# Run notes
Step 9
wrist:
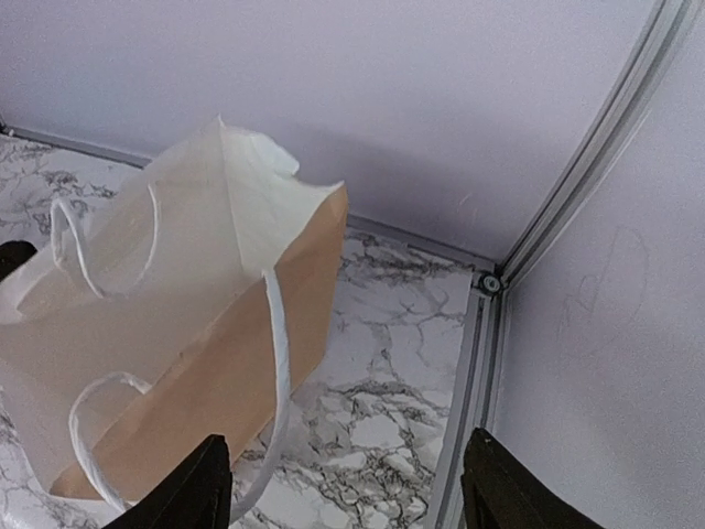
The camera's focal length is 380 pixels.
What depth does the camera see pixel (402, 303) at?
18.0 inches
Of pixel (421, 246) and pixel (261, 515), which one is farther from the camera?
pixel (421, 246)
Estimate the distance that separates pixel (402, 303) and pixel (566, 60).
13.2 inches
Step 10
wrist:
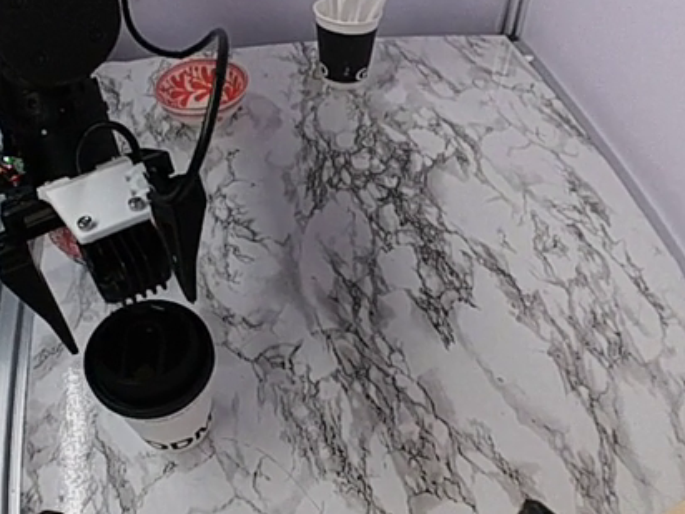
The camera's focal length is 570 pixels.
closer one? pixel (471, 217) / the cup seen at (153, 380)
the cup seen at (153, 380)
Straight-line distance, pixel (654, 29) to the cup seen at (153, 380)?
27.2 inches
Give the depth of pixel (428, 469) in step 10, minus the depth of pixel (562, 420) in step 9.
5.7 inches
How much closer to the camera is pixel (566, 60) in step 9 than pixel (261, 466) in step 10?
5.1 inches
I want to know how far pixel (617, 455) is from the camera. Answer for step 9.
8.0 inches
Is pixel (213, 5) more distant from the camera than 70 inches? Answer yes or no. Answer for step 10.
no
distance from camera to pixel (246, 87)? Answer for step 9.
17.8 inches
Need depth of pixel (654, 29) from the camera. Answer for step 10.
24.4 inches
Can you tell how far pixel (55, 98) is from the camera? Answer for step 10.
10.4 inches
